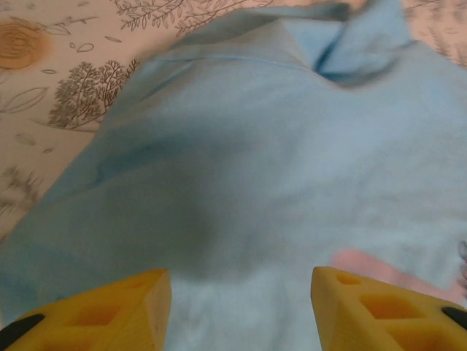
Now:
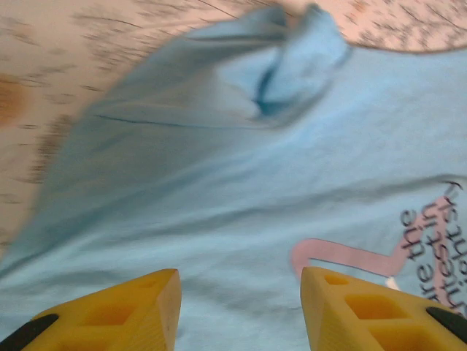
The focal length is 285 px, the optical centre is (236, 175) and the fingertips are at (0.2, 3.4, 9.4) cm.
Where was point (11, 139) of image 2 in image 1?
[32, 84]
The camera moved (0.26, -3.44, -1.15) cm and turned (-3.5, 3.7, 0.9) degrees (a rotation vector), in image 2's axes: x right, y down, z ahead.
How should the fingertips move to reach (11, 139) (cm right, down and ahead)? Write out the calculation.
Same point in image 1: (32, 84)
Lens distortion: small
Corrected for the turn = (32, 84) rotated by (3.5, -3.7, -0.9) degrees = (-4, 63)
Shift in y = 63 - 139 = -76 px
Pixels from centre = 63 - 175 = -112 px
Depth = (focal length · move down - pixels from centre · move ahead) / shift = (285 · (-3.44) - (-112) · (-1.15)) / (-76) = (-980.4 - 128.8) / (-76) = -1109.2 / (-76) = 14.6 cm
Right of the camera ≈ -11.7 cm
Down from the camera ≈ -1.9 cm
From the fingertips = (right, down, depth) - fingertips = (-11.7, -1.9, 14.6) - (0.2, 3.4, 9.4) = (-11.9, -5.3, 5.2) cm
Would the fingertips close on that exact spot? no
